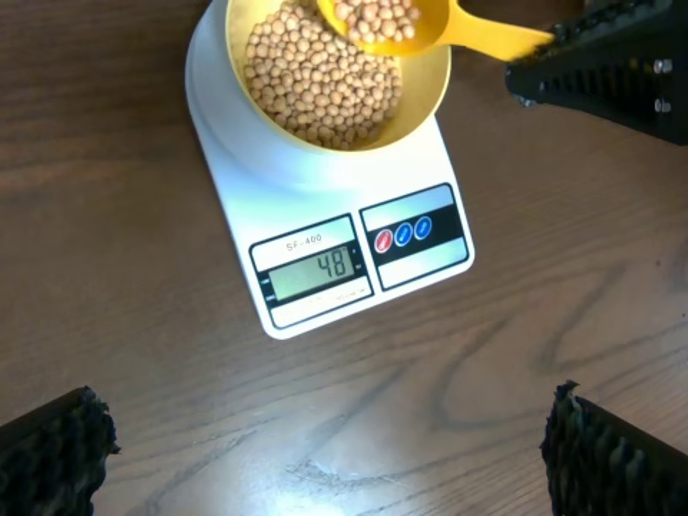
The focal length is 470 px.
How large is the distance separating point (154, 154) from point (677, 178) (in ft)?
1.34

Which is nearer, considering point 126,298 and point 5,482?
point 5,482

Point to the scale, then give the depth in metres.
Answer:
[298, 187], 0.271 metres

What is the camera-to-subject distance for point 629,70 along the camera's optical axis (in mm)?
189

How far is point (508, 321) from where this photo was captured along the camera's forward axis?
1.120 feet

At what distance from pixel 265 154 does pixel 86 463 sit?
0.18 meters

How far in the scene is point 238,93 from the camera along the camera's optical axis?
0.22m

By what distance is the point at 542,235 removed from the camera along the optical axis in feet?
1.16

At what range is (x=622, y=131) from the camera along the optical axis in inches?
14.98

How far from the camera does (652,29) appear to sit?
6.29 inches

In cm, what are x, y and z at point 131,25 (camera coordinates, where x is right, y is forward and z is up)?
(-13.5, 29.0, 14.8)

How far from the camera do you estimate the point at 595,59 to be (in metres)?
0.18

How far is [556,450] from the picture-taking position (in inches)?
3.86

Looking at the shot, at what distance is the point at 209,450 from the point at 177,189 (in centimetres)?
16.3

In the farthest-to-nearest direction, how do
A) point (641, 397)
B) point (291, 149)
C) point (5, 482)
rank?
1. point (641, 397)
2. point (291, 149)
3. point (5, 482)

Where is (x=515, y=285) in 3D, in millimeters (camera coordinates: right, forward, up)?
(126, 345, -21)

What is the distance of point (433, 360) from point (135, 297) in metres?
0.20

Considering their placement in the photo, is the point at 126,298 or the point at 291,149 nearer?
the point at 291,149
